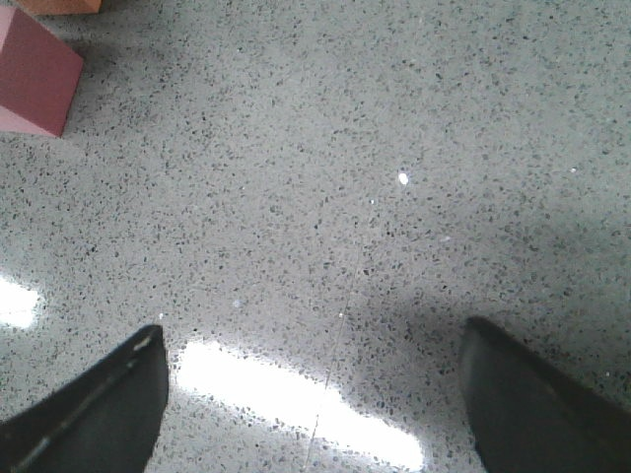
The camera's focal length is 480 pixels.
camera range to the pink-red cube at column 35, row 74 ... 307 millimeters.
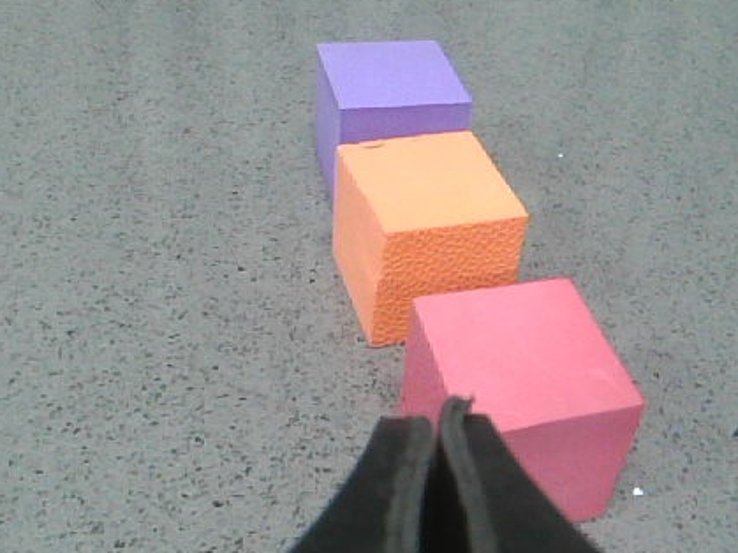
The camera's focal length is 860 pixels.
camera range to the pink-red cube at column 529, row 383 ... 259 millimeters.
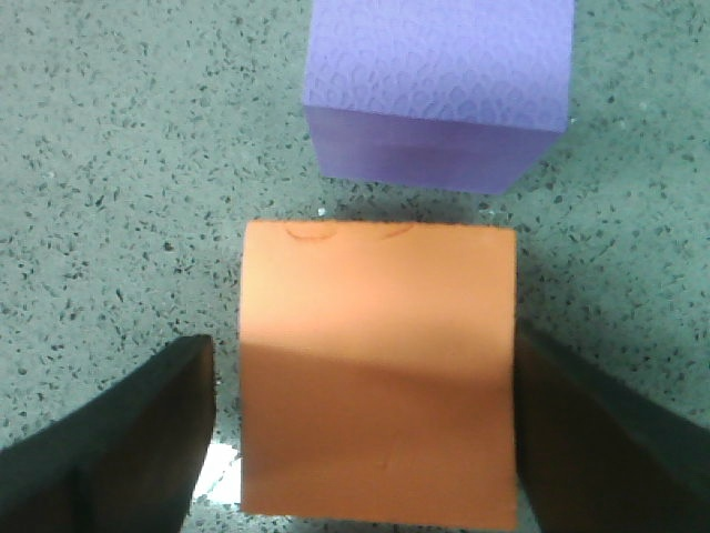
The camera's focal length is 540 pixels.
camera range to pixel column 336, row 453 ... 112 millimeters.
